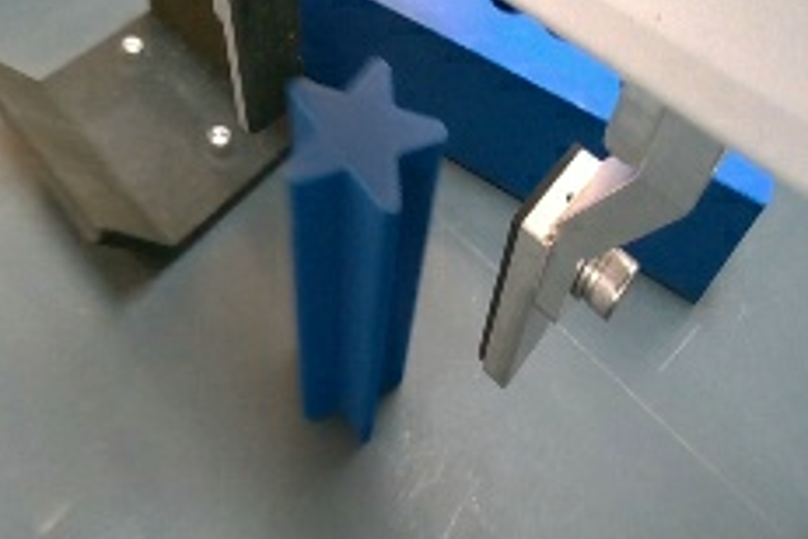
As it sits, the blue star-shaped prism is 10.0 cm tall.
